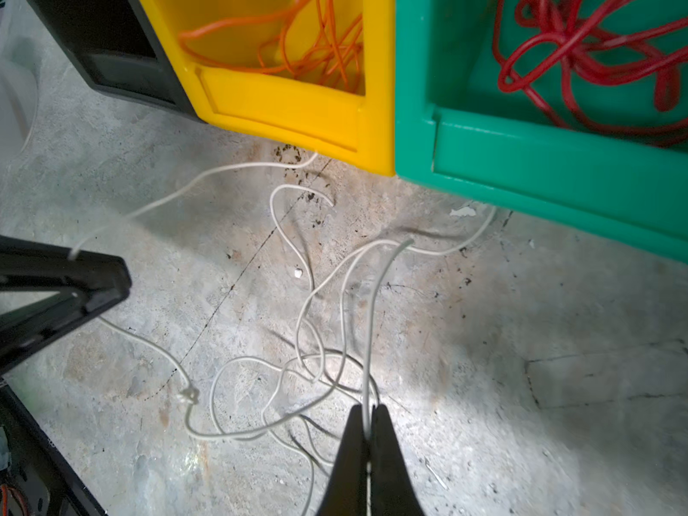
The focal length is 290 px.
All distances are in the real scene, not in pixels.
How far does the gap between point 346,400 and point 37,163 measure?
0.385 metres

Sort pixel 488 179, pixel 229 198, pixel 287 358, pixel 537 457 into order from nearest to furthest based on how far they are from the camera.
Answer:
pixel 488 179
pixel 537 457
pixel 287 358
pixel 229 198

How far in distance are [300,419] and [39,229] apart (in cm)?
32.7

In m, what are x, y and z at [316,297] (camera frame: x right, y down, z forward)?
(-0.014, 0.021, 0.166)

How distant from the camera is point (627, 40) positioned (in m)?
0.098

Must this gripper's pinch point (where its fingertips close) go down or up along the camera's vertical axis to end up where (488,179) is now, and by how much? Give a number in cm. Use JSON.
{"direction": "up", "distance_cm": 7.4}

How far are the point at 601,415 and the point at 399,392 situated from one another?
82mm

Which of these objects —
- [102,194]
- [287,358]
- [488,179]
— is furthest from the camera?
[102,194]

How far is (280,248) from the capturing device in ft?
0.587

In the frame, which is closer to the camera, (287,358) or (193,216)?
(287,358)

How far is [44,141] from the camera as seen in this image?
31.5 cm

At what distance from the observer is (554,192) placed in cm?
8.6

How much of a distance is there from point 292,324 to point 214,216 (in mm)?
91

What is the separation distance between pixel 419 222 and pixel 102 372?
27.8 cm

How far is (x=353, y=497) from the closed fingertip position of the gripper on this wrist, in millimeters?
33

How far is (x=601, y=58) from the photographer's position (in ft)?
0.346

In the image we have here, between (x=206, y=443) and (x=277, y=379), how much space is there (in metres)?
0.072

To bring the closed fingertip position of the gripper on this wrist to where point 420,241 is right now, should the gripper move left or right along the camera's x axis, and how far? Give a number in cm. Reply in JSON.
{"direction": "right", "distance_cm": 3.1}

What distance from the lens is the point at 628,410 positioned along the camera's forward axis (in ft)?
0.336

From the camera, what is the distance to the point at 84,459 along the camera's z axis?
0.258 meters

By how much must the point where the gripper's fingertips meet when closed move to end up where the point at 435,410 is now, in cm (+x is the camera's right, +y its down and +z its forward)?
(3.6, 1.8, 4.0)

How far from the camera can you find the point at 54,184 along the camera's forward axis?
0.991ft

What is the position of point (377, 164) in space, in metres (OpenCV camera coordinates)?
(0.014, -0.035, 0.116)

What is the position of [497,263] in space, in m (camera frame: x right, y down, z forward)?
(0.069, 0.002, 0.125)

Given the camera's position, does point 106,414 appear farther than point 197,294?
Yes

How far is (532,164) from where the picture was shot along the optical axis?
0.085 m

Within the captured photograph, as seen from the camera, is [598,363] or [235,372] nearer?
[598,363]
